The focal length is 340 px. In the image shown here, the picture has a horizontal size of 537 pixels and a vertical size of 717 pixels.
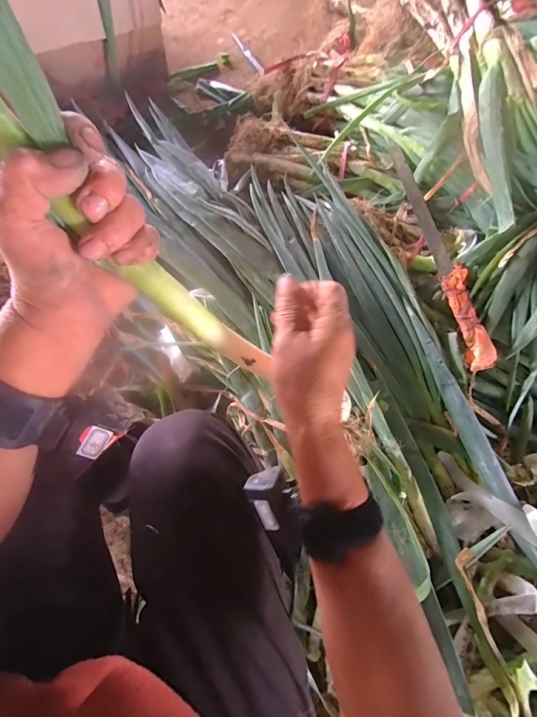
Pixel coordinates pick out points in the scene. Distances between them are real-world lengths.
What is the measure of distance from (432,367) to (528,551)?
350 millimetres

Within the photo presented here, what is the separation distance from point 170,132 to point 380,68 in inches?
20.61

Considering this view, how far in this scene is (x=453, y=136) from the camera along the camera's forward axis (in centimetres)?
68.8

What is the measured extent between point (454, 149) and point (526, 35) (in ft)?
0.646

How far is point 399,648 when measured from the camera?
0.203 metres

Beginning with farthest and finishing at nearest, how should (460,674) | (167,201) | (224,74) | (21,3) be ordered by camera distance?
(224,74)
(21,3)
(167,201)
(460,674)

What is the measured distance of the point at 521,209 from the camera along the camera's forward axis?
618 mm

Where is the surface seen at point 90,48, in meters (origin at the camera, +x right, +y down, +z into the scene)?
(-0.465, -0.811, 0.889)

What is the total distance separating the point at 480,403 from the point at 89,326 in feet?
2.477

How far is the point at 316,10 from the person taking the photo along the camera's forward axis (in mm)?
1057

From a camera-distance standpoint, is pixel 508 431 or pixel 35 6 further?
pixel 35 6

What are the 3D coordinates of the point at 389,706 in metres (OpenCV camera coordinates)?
(0.069, 0.200, 0.195)

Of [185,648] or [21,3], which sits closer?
[185,648]

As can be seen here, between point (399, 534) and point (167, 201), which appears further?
point (167, 201)

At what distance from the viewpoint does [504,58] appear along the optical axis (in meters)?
0.603

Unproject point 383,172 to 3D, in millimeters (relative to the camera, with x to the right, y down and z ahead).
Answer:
(265, -427, 781)

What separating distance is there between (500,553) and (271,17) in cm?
166.4

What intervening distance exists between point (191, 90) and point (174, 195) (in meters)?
0.595

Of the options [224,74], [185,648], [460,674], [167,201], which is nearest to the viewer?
[185,648]

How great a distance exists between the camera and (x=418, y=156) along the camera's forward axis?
751mm

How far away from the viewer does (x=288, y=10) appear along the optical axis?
1232mm

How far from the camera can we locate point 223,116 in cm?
100.9

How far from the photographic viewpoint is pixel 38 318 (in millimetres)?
200
